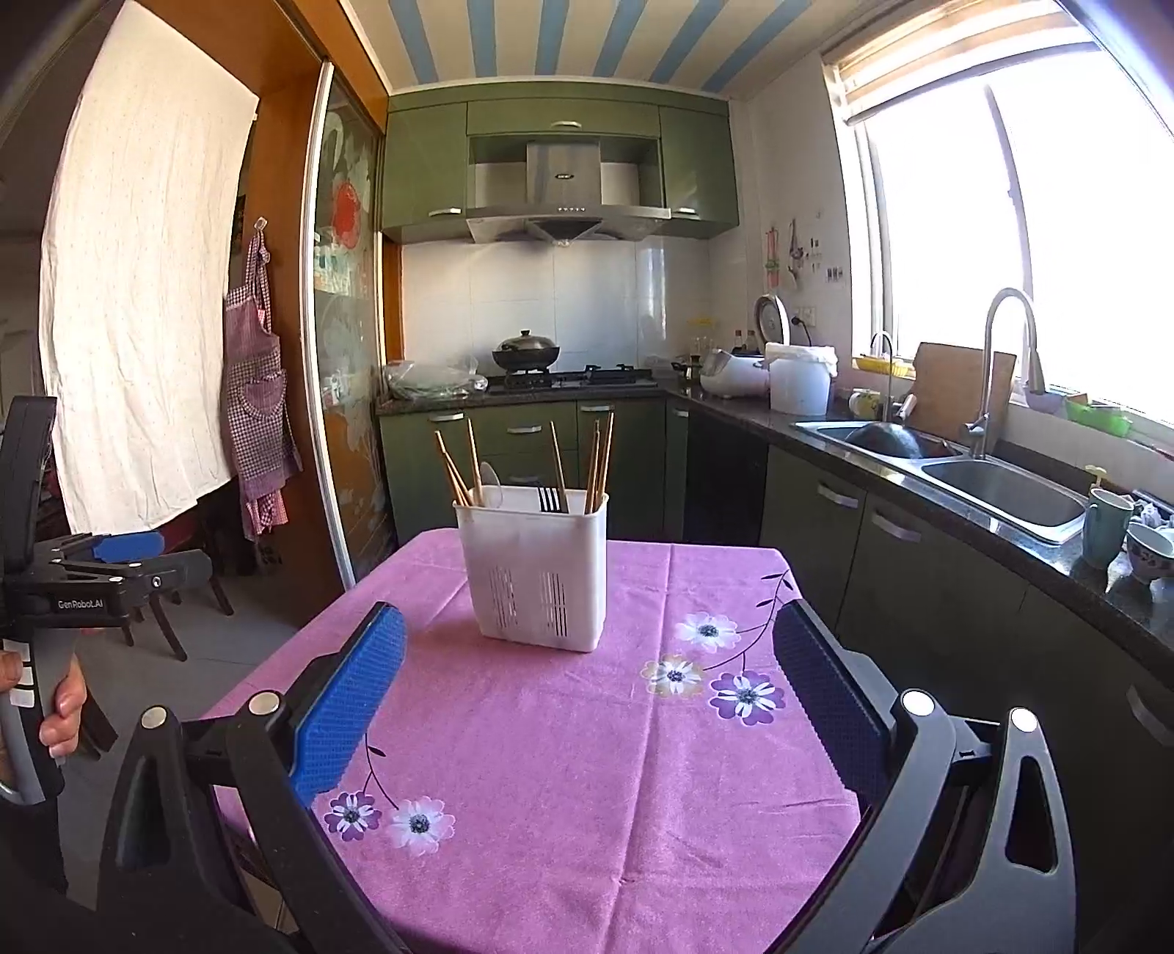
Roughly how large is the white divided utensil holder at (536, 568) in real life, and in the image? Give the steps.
Real size: about 16.4 cm
Edge pixels: (528, 643), (531, 487)
Size in pixels = sqrt((531 - 528)^2 + (643 - 487)^2) = 156 px
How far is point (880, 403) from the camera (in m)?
1.208
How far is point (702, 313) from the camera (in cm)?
242.0
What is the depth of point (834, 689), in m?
0.077
